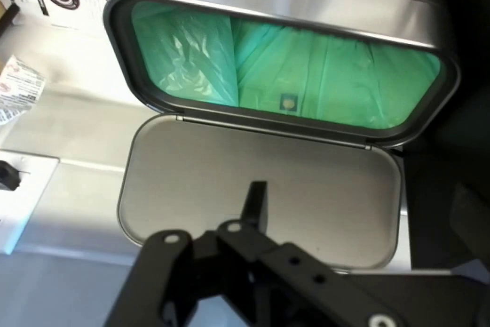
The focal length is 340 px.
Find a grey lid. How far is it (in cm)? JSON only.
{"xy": [320, 185], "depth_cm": 29.1}
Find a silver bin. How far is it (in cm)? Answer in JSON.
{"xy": [328, 6], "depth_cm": 21.6}
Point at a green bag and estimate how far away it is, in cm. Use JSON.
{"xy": [338, 78], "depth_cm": 33.1}
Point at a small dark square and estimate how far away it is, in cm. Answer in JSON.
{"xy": [288, 101], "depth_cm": 31.2}
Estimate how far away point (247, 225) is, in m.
0.117
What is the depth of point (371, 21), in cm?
21.6
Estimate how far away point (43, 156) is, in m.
0.411
